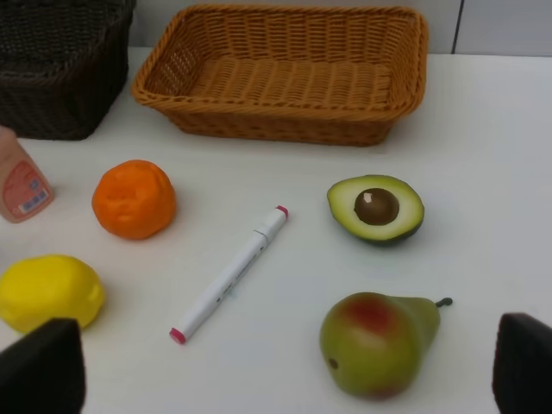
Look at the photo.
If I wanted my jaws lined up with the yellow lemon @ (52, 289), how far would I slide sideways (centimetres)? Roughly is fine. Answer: left: 17 centimetres
